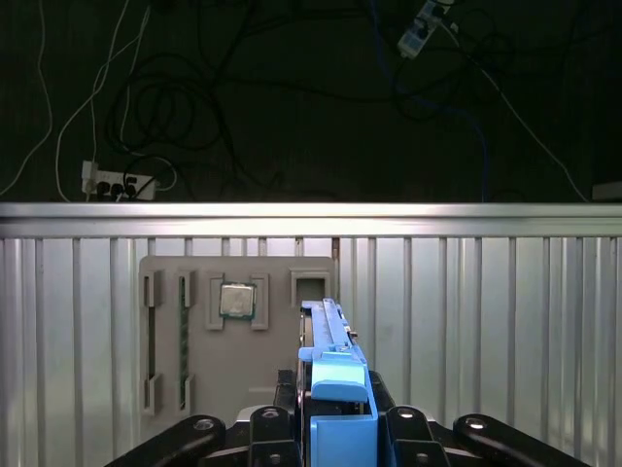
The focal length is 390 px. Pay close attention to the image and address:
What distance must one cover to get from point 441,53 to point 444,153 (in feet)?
1.075

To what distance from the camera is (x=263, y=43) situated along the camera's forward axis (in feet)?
4.045

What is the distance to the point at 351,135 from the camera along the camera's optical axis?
1.252 meters

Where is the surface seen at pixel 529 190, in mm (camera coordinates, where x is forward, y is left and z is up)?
(1278, -731, 162)

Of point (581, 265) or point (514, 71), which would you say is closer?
point (581, 265)

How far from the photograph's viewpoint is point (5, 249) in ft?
1.330

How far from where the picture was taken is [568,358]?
0.432 metres

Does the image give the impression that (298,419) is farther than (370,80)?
No

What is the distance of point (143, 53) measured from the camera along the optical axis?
1231mm

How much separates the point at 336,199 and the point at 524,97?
28.21 inches

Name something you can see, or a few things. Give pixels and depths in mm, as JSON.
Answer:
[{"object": "desk", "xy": [485, 320], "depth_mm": 428}, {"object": "disk", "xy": [336, 384], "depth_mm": 122}, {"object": "grey parts tray", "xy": [195, 331], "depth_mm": 405}]

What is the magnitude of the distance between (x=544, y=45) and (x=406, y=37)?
46.8 cm

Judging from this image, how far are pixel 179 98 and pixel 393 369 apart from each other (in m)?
1.131

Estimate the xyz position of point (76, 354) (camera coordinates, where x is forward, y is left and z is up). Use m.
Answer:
(0.411, 0.253, -0.125)

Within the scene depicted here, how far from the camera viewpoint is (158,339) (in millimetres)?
404

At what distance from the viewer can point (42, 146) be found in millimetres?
1227

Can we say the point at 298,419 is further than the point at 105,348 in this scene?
No

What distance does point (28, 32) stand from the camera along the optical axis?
1.224 metres
